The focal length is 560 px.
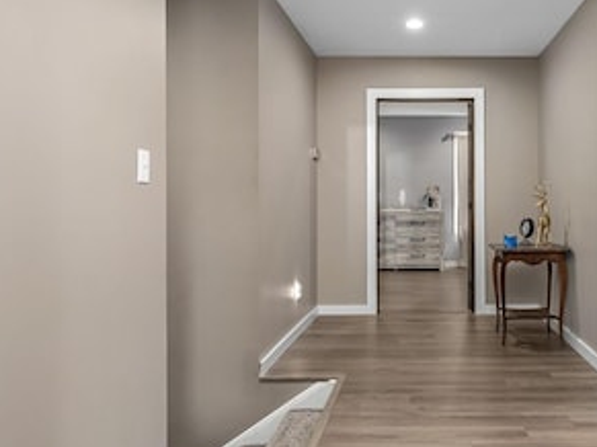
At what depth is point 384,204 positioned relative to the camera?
32.9 feet

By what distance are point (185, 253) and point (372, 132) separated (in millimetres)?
2231

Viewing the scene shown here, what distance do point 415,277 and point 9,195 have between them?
23.4 ft

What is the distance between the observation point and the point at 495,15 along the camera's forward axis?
383cm

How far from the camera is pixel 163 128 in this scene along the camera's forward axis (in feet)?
7.63

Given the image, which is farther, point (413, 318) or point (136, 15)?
point (413, 318)

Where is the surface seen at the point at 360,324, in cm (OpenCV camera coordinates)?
(57, 88, 485)

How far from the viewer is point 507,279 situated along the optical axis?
4806mm

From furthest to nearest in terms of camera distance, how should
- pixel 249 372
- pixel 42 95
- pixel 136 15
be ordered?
pixel 249 372 → pixel 136 15 → pixel 42 95

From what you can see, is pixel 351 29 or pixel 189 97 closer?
pixel 189 97

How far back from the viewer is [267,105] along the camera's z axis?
377 cm

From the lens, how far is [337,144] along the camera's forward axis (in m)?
5.26

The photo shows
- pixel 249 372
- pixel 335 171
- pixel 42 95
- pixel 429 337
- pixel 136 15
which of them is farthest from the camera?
pixel 335 171

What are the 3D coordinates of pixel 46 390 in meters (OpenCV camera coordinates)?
(-0.62, 0.44, 1.67)

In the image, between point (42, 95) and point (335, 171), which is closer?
point (42, 95)

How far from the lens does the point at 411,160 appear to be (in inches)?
392

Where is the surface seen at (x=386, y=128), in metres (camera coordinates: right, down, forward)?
(1.67, -1.75, 10.12)

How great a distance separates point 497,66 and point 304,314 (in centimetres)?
285

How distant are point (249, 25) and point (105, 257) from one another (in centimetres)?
212

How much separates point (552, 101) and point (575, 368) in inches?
88.6

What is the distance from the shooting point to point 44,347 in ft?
5.47

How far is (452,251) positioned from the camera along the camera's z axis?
9703mm

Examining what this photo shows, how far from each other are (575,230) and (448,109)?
4.64 m
